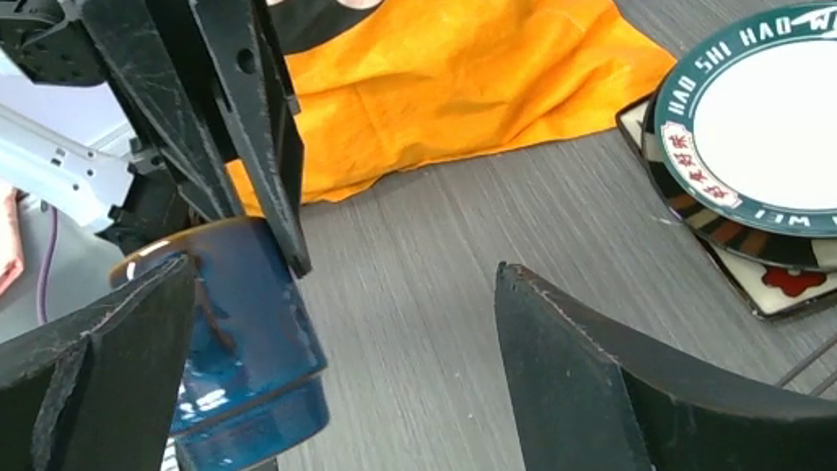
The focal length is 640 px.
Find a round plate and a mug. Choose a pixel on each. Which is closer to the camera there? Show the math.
Round plate: pixel (761, 111), depth: about 47.9 cm
Mug: pixel (249, 403), depth: about 20.2 cm
Compare the depths: 20.2 < 47.9
Closer to the camera: mug
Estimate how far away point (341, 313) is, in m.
0.590
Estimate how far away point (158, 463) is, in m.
0.125
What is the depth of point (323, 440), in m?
0.534
